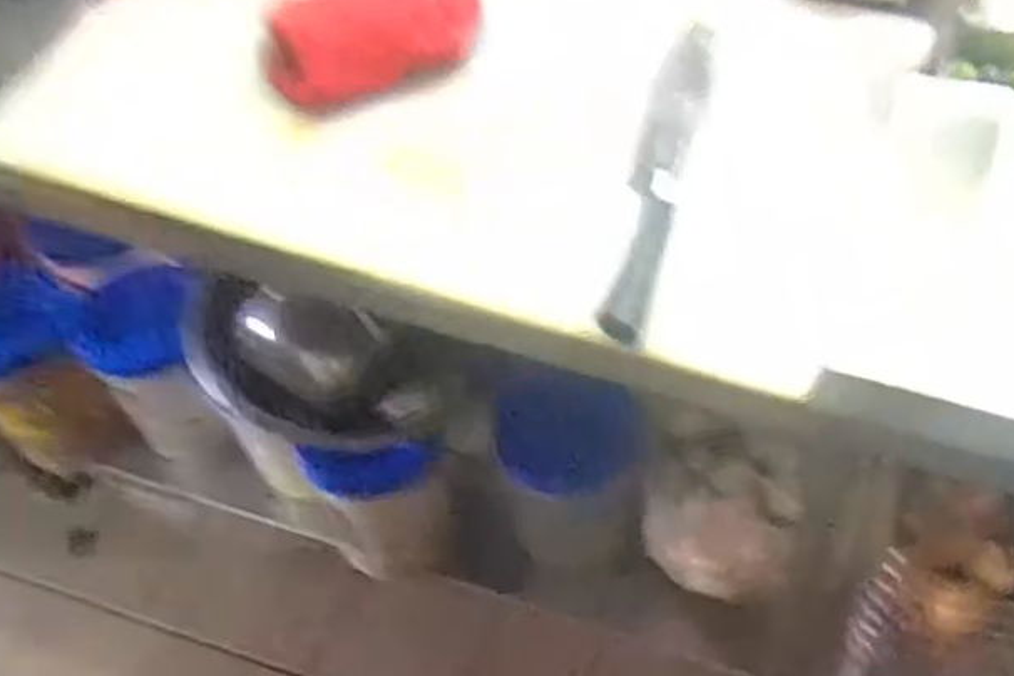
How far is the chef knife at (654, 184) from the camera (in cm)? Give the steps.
Opposite edges: (701, 22), (612, 339)
Real size across the view ≈ 21.6 cm
Size in pixels = √((701 - 612)² + (339 - 22)²) = 329 px
Focal length ≈ 1040 px
Distance from the camera = focal length · real size / size in pixels = 1040 · 21.6 / 329 = 68.3 cm
